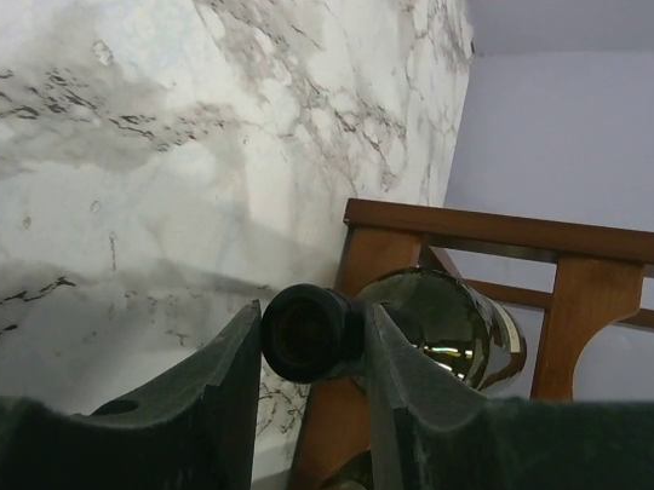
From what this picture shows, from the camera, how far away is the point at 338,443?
0.254 meters

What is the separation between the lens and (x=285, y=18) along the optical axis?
0.196 meters

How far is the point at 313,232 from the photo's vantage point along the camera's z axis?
0.245 metres

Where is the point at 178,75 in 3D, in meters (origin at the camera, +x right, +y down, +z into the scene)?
(-0.046, -0.052, 0.148)

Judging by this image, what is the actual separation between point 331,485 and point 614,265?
7.15 inches

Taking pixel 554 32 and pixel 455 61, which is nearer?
pixel 455 61

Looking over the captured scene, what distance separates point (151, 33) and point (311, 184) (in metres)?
0.113

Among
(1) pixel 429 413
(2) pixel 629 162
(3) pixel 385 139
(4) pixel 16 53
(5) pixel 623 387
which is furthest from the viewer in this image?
(2) pixel 629 162

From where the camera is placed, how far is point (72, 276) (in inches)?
4.88

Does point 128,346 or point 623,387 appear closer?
point 128,346

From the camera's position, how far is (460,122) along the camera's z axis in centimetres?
57.9

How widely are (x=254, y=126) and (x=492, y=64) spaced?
0.491 m

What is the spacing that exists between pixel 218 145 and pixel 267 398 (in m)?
0.123

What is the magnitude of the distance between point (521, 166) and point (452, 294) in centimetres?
38.5

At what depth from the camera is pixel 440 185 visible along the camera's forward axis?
1.591 feet

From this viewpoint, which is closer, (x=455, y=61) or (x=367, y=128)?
(x=367, y=128)

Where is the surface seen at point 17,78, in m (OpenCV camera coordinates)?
(-0.068, -0.037, 0.105)

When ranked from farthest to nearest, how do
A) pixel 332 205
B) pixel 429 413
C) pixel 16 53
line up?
pixel 332 205 > pixel 16 53 > pixel 429 413

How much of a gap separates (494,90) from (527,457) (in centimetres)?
60.7

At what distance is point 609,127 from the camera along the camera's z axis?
50.9 cm

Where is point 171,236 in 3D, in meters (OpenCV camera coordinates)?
(-0.050, -0.003, 0.154)

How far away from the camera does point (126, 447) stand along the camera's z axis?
0.168 ft

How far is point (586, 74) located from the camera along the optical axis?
533 millimetres
